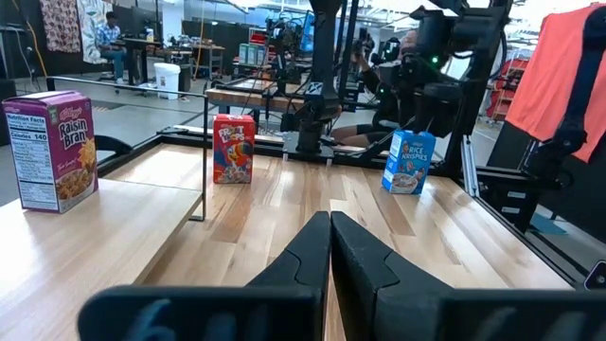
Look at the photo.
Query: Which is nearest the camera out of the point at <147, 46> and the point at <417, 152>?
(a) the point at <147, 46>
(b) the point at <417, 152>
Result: (b)
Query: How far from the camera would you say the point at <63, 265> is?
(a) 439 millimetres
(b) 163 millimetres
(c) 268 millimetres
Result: (c)
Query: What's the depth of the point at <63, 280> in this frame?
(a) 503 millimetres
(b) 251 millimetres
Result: (b)
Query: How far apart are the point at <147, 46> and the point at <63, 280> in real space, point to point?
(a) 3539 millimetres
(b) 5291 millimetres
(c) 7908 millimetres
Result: (b)
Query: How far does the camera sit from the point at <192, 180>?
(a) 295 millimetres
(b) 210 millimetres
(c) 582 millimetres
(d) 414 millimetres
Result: (c)
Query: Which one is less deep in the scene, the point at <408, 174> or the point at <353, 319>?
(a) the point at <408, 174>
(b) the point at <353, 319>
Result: (b)
